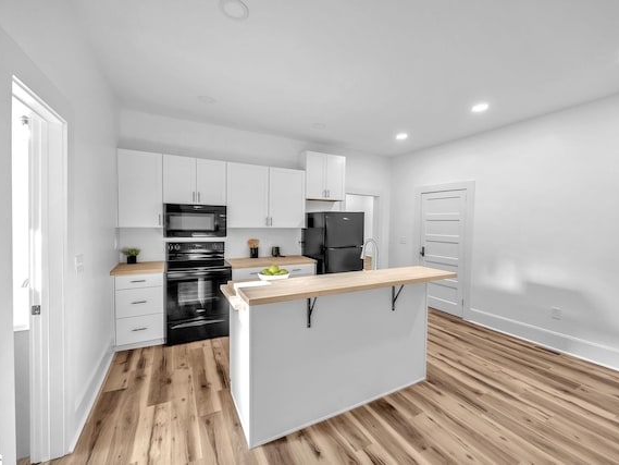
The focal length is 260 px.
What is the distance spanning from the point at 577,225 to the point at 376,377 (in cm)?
284

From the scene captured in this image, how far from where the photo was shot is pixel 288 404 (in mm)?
1806

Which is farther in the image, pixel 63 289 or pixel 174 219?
pixel 174 219

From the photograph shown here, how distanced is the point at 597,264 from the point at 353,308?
9.30ft

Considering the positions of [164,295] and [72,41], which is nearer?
[72,41]

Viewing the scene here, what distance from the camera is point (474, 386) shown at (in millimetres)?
2324

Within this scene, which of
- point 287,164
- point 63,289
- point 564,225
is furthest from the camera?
point 287,164

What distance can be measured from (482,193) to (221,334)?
4.09 meters

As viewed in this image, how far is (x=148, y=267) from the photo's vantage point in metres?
3.13

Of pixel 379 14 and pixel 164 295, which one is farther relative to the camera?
pixel 164 295

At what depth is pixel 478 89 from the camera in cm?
257

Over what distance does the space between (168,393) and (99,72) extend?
9.48ft

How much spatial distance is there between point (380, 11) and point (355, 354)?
2.38 m

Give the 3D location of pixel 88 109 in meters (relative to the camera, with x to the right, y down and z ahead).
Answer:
(-1.73, -0.97, 2.15)

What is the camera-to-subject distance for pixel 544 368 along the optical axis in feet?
8.58

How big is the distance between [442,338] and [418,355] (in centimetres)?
121

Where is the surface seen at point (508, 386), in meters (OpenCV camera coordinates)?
(1.80, 1.39, 2.32)

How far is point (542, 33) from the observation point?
1.77 m

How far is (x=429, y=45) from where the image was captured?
6.38 feet

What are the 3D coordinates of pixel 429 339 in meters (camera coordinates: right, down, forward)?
(1.53, 1.35, 3.30)

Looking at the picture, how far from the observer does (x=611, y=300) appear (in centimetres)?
261

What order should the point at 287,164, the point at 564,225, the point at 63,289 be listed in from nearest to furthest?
the point at 63,289, the point at 564,225, the point at 287,164

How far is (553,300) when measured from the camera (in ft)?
10.00
